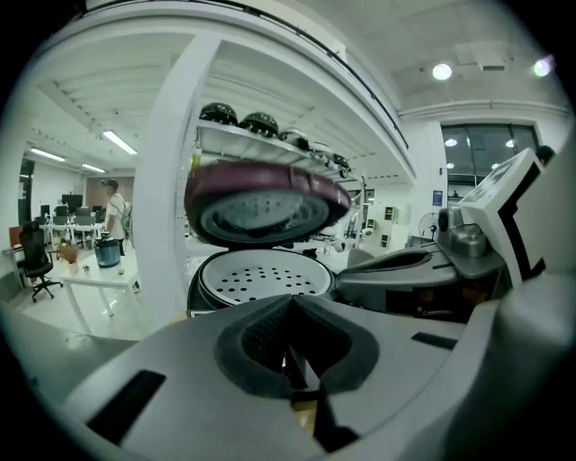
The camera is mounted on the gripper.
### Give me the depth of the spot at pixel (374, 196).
432.8 cm

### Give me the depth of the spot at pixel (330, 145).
263.6 cm

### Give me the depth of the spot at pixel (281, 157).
124.3 cm

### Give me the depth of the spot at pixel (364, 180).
166.8 cm

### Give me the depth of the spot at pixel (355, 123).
146.2 cm

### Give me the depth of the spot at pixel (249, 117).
81.0 cm

